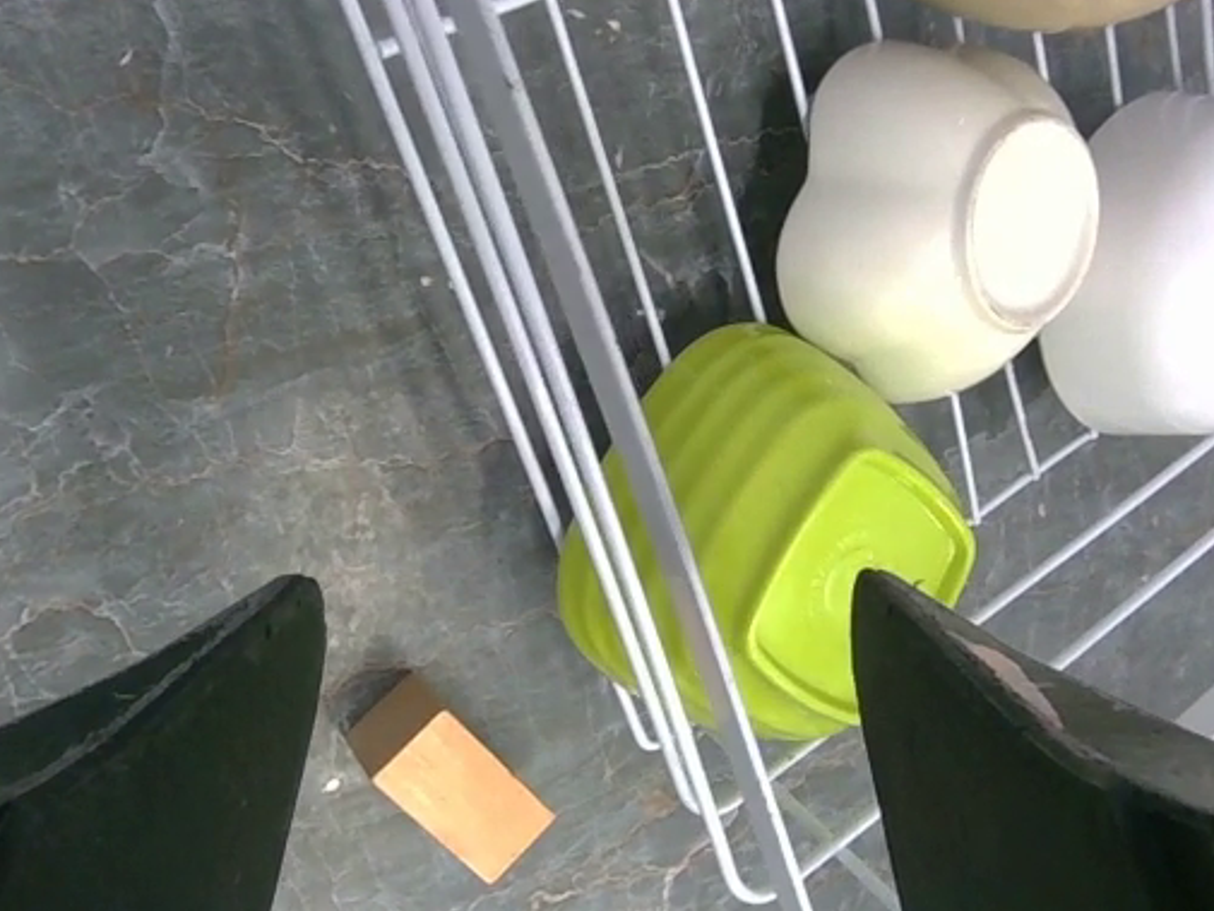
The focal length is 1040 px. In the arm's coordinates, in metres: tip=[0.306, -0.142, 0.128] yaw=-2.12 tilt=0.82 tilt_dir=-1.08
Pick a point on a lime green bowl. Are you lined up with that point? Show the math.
Lime green bowl: at (801, 474)
Spot straight below the gripper: (352, 457)
Error right in the image ≈ 0.083 m
Error up in the image ≈ -0.001 m
Image right, in the arm's axes = (cos(yaw), sin(yaw)) = (cos(-2.12), sin(-2.12)) = (-0.522, -0.853)
Image up, in the arm's axes = (-sin(yaw), cos(yaw)) = (0.853, -0.522)
Move = error right × image right + error up × image up = 0.083 × (-0.522, -0.853) + (-0.001) × (0.853, -0.522) = (-0.044, -0.070) m
Goal = tip + move = (0.306, -0.142) + (-0.044, -0.070) = (0.262, -0.212) m
Distance to move = √((-0.044)² + (-0.070)²) = 0.083 m
Lined up (within 0.02 m)? 0.083 ≥ 0.02, so no
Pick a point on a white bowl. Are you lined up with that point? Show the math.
White bowl: at (1205, 318)
Spot straight below the gripper: (352, 457)
Error right in the image ≈ 0.226 m
Error up in the image ≈ 0.028 m
Image right, in the arm's axes = (cos(yaw), sin(yaw)) = (cos(-2.12), sin(-2.12)) = (-0.522, -0.853)
Image up, in the arm's axes = (-sin(yaw), cos(yaw)) = (0.853, -0.522)
Move = error right × image right + error up × image up = 0.226 × (-0.522, -0.853) + 0.028 × (0.853, -0.522) = (-0.094, -0.207) m
Goal = tip + move = (0.306, -0.142) + (-0.094, -0.207) = (0.212, -0.349) m
Distance to move = √((-0.094)² + (-0.207)²) = 0.227 m
Lined up (within 0.02 m)? 0.227 ≥ 0.02, so no
